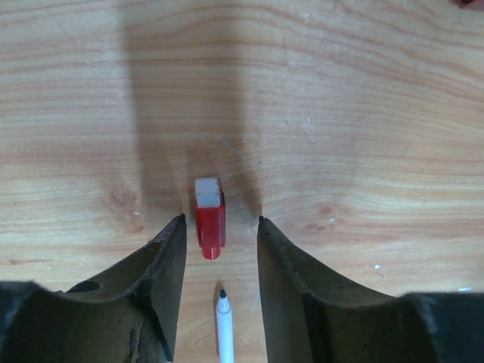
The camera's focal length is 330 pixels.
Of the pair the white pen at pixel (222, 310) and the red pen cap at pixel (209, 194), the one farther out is the white pen.
